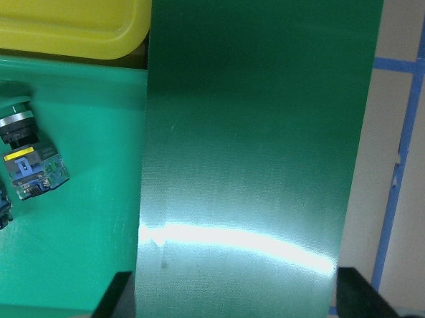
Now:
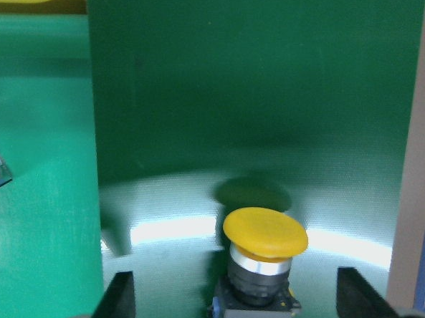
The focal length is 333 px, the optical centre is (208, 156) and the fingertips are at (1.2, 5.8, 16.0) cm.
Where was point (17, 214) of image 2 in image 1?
[69, 205]
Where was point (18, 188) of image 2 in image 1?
[73, 185]
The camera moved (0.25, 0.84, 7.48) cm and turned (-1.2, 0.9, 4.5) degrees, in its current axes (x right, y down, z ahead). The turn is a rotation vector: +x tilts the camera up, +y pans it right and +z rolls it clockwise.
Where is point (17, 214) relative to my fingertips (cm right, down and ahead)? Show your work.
Match in image 1: (69, 205)
Lens distortion: small
Without the rotation = (69, 205) rotated by (1.2, -0.9, -4.5) degrees = (67, 209)
Shift in x = 67 - 17 = 50 px
Pixels from centre = 67 - 208 = -141 px
Depth = (focal length * move right - pixels from centre * move ahead) / shift = (333 * 0.25 - (-141) * 7.48) / 50 = (83.25 - (-1054.68)) / 50 = 1137.93 / 50 = 22.8 cm
Right of the camera = (x - centre x) * depth / focal length = (17 - 208) * 22.8 / 333 = -13.1 cm
Down from the camera = (y - centre y) * depth / focal length = (214 - 156) * 22.8 / 333 = 4.0 cm
Offset = (right, down, depth) - fingertips = (-13.1, 4.0, 22.8) - (1.2, 5.8, 16.0) = (-14.3, -1.8, 6.8) cm
Between the fingers? no
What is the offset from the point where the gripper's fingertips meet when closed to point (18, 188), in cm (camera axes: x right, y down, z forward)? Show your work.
Match in image 1: (73, 185)
Lens distortion: small
Without the rotation = (73, 185) rotated by (1.2, -0.9, -4.5) degrees = (70, 189)
Shift in x = 70 - 18 = 52 px
Pixels from centre = 70 - 208 = -138 px
Depth = (focal length * move right - pixels from centre * move ahead) / shift = (333 * 0.25 - (-138) * 7.48) / 52 = (83.25 - (-1032.24)) / 52 = 1115.49 / 52 = 21.5 cm
Right of the camera = (x - centre x) * depth / focal length = (18 - 208) * 21.5 / 333 = -12.3 cm
Down from the camera = (y - centre y) * depth / focal length = (188 - 156) * 21.5 / 333 = 2.1 cm
Offset = (right, down, depth) - fingertips = (-12.3, 2.1, 21.5) - (1.2, 5.8, 16.0) = (-13.5, -3.7, 5.5) cm
Between the fingers? no
